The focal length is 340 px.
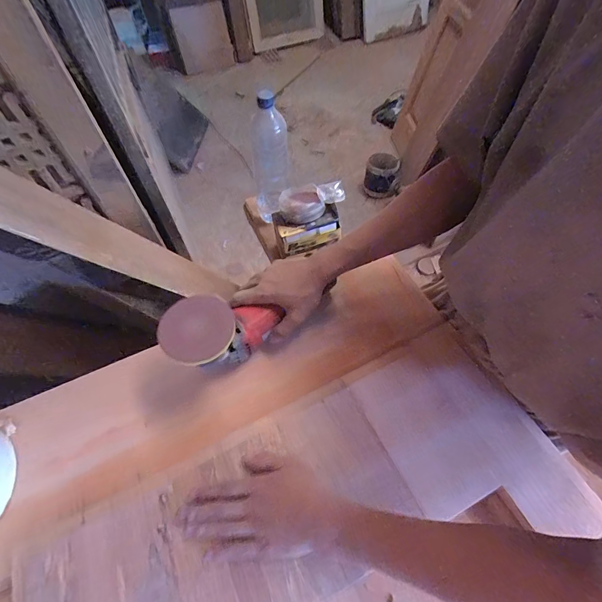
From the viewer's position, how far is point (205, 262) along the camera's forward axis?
2.027 meters

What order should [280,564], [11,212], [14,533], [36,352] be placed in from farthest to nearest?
[36,352]
[11,212]
[14,533]
[280,564]

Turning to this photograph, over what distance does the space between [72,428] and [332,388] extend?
37.1cm

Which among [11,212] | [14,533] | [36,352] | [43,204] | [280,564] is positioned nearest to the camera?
[280,564]

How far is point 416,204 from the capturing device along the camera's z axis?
450 mm

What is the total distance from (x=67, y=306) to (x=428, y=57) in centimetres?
229.9

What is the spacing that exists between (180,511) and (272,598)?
0.132 metres

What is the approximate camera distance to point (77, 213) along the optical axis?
25.97 inches

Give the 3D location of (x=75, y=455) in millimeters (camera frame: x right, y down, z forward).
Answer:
(-302, 207, 455)

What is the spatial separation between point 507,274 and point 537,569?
22.9 centimetres

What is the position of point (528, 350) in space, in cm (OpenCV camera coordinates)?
(21.4, 4.6, 31.8)

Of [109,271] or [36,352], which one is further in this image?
[36,352]

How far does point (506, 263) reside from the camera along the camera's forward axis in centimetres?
31.3

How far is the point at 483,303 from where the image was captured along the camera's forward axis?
367 mm

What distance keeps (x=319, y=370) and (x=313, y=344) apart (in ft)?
0.145

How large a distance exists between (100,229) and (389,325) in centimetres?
59.7

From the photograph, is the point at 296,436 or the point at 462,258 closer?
the point at 462,258

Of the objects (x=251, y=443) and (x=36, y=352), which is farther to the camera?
(x=36, y=352)

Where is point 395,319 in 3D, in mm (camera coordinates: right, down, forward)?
(148, 28, 532)

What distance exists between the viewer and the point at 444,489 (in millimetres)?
396

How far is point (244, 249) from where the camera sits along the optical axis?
1.894 meters

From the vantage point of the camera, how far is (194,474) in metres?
0.405

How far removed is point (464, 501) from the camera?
0.387 metres
